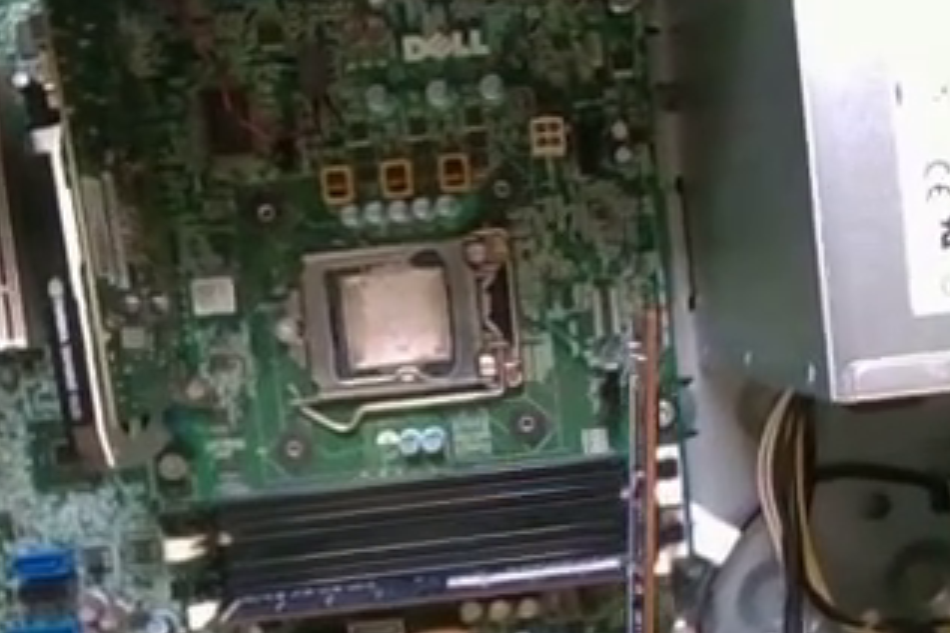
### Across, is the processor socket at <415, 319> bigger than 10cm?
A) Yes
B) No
B) No

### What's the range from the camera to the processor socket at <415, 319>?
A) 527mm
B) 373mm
B) 373mm

